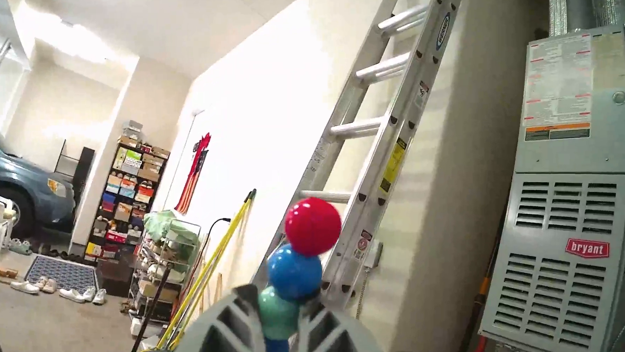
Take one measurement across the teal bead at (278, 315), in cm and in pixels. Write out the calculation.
Physical size ≈ 1.3 cm
Edges: (278, 295), (278, 339)
Size in pixels = 339 - 295 = 44 px
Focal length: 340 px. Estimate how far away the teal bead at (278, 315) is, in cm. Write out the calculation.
Distance from the camera = focal length × physical size / size in pixels = 340 × 1.3 / 44 = 10.0 cm
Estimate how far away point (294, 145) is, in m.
2.122
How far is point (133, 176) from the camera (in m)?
5.112
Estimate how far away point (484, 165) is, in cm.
141.5
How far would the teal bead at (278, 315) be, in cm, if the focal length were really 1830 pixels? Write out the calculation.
Distance from the camera = focal length × physical size / size in pixels = 1830 × 1.3 / 44 = 54.1 cm
